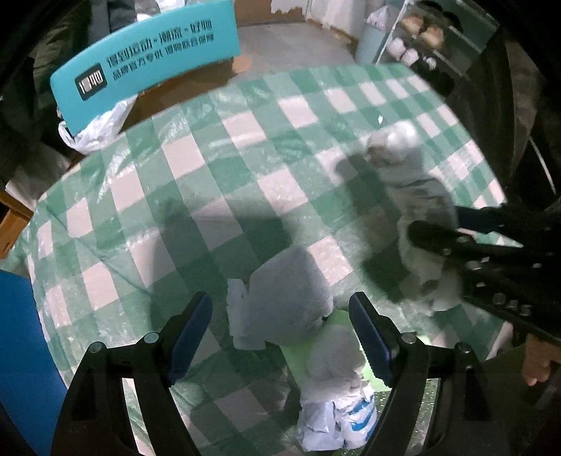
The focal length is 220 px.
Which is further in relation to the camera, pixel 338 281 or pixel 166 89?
pixel 166 89

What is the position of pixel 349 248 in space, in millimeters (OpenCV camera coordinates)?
(57, 9, 169)

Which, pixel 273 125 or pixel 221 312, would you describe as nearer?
pixel 221 312

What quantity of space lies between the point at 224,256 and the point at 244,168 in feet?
0.24

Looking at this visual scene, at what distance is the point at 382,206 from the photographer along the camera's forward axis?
183 millimetres

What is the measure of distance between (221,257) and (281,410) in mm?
128

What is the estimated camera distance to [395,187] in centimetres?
12.8

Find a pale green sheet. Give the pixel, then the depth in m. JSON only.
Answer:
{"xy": [298, 354], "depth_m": 0.130}

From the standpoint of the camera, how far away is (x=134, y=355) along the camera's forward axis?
5.6 cm

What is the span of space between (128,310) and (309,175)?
18.6 centimetres

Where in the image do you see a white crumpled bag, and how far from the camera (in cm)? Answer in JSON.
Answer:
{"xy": [333, 365], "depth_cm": 10.4}

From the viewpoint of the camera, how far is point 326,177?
0.595ft

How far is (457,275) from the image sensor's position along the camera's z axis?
10.5cm

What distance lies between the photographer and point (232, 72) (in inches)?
14.18

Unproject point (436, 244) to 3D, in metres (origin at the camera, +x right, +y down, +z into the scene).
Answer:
(0.096, 0.005, 0.105)

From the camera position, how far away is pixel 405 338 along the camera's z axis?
0.07 meters

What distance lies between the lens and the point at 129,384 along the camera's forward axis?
105 millimetres

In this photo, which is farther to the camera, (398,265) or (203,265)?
(398,265)

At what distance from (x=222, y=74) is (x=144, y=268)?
0.42 meters
